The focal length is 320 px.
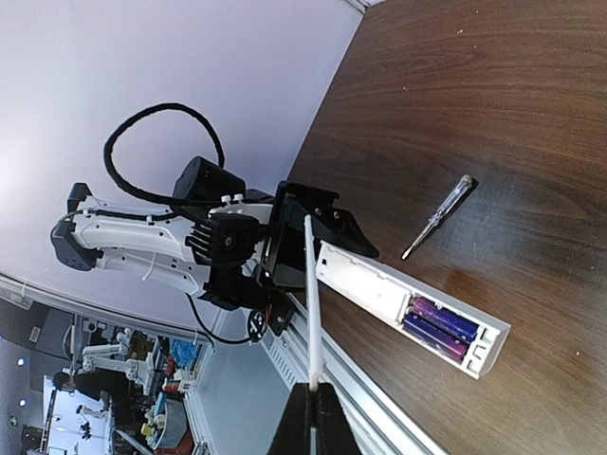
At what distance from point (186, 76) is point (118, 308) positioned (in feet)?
1.886

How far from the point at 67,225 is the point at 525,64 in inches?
24.78

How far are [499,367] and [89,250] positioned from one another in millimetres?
533

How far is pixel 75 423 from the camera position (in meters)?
2.456

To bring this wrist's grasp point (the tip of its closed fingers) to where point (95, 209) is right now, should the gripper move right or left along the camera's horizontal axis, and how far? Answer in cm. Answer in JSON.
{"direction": "left", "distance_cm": 28.8}

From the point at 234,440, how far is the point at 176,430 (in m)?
1.277

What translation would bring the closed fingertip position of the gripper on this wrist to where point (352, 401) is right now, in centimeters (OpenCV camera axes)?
(5.7, 17.8, 28.8)

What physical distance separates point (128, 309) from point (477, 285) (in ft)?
2.473

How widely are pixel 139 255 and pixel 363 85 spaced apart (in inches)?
20.52

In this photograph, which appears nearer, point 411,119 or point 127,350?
point 411,119

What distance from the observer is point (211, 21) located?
0.614 m

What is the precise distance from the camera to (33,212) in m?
0.544

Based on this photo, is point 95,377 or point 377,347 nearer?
point 377,347

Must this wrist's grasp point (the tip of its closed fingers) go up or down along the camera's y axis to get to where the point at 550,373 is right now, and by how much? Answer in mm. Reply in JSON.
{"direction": "down", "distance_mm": 76}

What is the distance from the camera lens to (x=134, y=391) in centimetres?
272.1

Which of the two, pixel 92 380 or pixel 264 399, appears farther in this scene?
pixel 92 380

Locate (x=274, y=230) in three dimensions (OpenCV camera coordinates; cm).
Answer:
(-2.9, 0.5, 28.0)

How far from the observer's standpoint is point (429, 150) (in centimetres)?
41.4

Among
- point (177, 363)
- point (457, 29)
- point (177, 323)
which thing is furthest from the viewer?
point (177, 363)

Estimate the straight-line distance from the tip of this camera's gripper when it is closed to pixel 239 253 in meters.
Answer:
0.167

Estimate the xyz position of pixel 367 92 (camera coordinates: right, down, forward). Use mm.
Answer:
(116, -259, 585)

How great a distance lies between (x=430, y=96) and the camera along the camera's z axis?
0.440 m

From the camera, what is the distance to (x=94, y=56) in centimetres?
52.6

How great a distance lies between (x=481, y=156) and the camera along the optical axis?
341 millimetres

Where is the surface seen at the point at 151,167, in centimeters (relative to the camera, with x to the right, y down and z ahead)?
(-34.3, -12.8, 64.2)

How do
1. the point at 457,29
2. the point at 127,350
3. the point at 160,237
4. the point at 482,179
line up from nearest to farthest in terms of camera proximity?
the point at 482,179, the point at 160,237, the point at 457,29, the point at 127,350

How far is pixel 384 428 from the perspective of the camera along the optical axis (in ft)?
1.065
